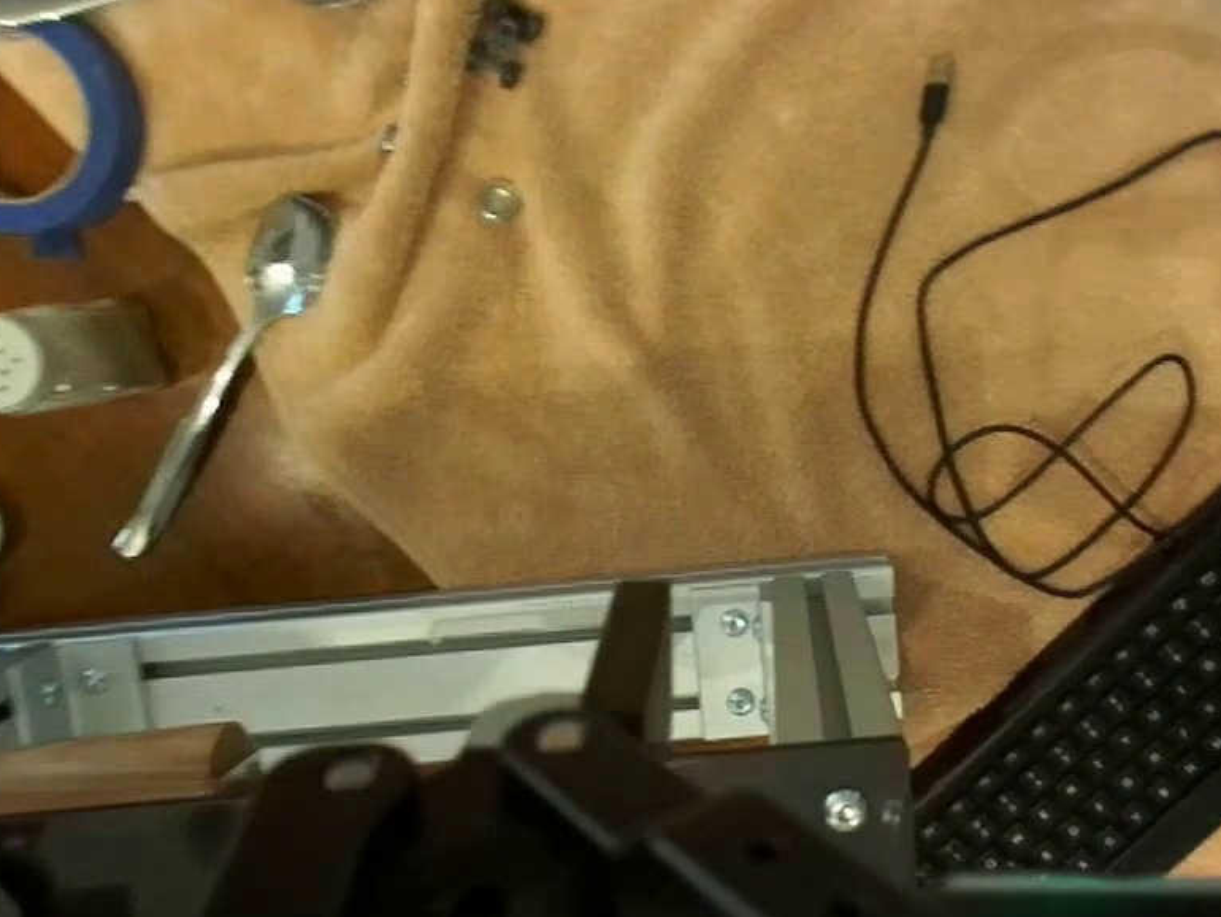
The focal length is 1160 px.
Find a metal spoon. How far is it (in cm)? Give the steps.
Pixel: (295, 230)
Edges: (164, 527), (315, 202)
Apparent size = √((315 − 164)² + (527 − 202)²) = 358 px
Physical size ≈ 19.0 cm
Depth = focal length × physical size ÷ apparent size = 1160 × 19.0 ÷ 358 = 61.6 cm
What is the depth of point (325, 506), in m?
0.608
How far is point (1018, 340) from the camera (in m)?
0.596
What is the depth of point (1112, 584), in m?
0.616
